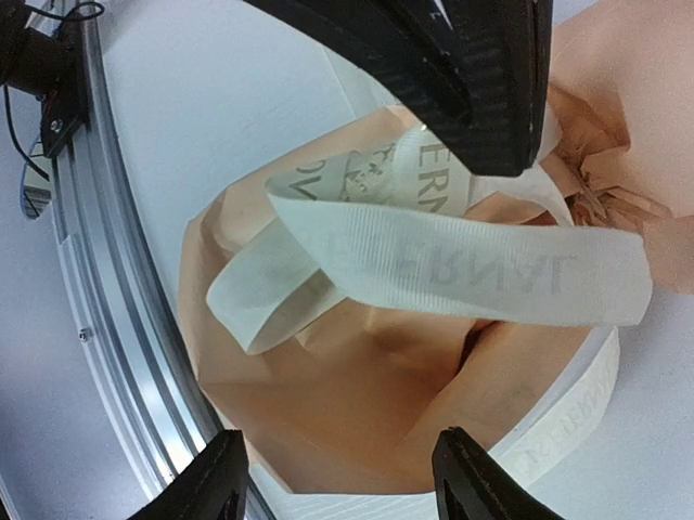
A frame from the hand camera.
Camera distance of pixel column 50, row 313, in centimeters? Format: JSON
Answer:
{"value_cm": 27.0}
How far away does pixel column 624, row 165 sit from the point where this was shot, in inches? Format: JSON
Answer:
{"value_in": 3.5}
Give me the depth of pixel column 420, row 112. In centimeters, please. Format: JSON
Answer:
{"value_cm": 7.7}
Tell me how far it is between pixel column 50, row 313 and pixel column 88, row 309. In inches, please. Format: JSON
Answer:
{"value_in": 3.0}
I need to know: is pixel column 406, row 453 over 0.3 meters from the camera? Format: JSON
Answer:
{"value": false}
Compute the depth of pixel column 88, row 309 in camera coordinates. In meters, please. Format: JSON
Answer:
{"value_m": 0.245}
